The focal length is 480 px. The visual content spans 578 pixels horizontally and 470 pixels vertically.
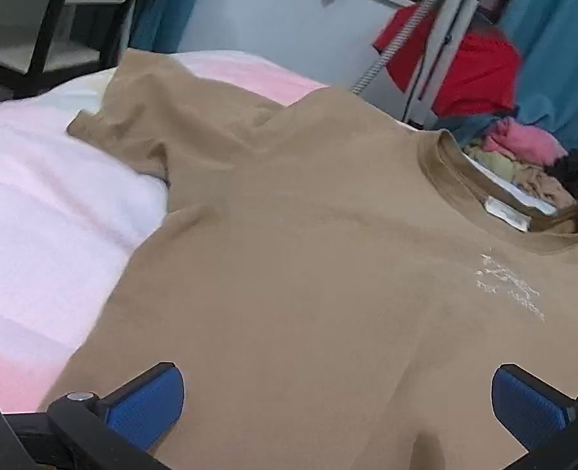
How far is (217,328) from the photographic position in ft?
0.633

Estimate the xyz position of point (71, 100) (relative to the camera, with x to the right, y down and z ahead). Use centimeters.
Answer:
(-17.9, -10.9, 35.0)

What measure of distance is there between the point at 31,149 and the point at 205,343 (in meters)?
0.175

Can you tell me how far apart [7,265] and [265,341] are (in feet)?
0.393

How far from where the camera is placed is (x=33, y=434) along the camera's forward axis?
82 mm

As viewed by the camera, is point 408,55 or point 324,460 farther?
point 408,55

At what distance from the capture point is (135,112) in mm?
323

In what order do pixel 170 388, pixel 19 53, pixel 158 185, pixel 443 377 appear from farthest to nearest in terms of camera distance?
pixel 19 53, pixel 158 185, pixel 443 377, pixel 170 388

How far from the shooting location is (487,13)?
139.8 cm

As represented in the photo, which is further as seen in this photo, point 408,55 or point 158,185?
point 408,55

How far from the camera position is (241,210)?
271 mm

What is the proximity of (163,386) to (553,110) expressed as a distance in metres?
1.599

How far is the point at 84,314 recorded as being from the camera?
0.607ft

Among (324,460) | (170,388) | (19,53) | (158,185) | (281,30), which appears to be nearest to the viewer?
(170,388)

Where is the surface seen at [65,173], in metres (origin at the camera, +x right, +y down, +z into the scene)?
(-0.131, -0.036, 0.257)

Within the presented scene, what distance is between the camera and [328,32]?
159.1 cm

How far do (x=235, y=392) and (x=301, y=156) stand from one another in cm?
22.5

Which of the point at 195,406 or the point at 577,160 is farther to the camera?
the point at 577,160

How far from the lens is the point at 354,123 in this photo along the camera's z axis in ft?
1.371

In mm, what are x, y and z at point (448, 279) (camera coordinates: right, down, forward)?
(96, 27, 278)

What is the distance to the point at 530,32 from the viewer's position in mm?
1299

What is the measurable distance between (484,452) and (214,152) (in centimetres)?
25.0

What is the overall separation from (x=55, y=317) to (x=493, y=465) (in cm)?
18.9
